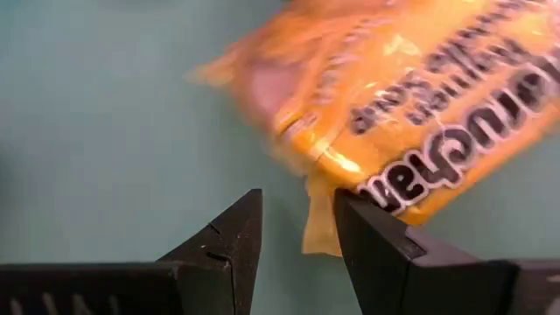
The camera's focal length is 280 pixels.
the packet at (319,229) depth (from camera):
10.6 cm
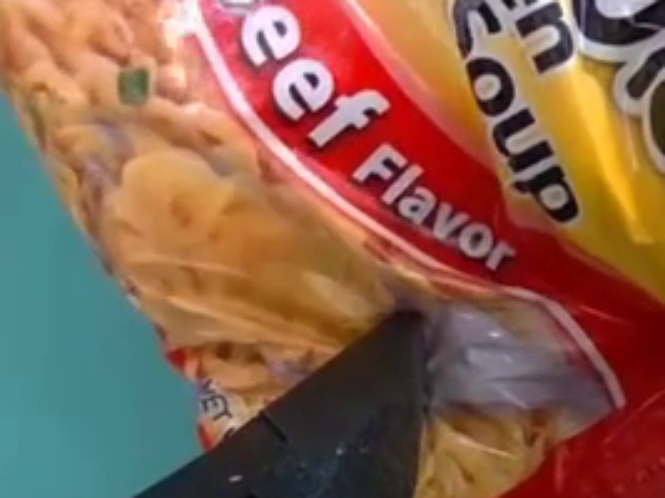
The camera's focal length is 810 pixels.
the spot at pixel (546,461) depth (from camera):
10.6 cm
